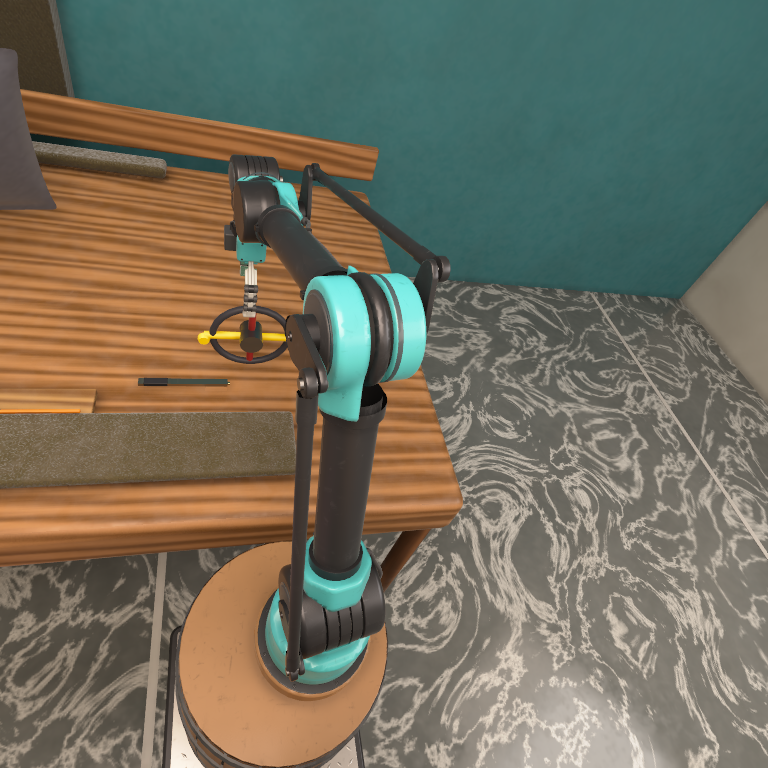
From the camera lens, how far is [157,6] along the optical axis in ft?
5.727

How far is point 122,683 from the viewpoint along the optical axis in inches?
54.03

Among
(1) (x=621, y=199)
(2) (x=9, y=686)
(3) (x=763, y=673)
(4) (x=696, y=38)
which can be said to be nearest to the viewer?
(2) (x=9, y=686)

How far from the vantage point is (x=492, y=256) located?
9.599ft

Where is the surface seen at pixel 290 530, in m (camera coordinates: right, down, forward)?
(-0.205, 0.322, 1.098)

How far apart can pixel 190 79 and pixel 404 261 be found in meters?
1.335

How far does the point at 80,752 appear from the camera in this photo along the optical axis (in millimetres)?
1262

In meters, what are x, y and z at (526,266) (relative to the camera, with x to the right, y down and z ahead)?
(0.866, -0.714, 3.040)

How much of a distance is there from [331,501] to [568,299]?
116.71 inches

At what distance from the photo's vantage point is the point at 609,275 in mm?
3243

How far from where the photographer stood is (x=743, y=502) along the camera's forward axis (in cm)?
241.6

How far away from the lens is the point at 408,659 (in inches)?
62.69

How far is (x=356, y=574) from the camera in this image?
672mm

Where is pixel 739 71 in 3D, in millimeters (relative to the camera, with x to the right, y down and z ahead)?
(1664, -1463, 2341)

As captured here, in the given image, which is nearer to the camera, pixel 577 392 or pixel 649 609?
pixel 649 609

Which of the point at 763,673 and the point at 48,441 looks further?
the point at 763,673

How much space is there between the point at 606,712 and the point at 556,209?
233.2 cm

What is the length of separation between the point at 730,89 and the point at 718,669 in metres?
2.564

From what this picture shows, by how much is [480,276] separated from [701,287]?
1.627m

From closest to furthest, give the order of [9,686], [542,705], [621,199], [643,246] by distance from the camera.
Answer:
[9,686] < [542,705] < [621,199] < [643,246]

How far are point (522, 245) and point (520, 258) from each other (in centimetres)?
9.4

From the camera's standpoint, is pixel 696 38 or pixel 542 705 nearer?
pixel 542 705

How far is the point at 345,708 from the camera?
32.62 inches
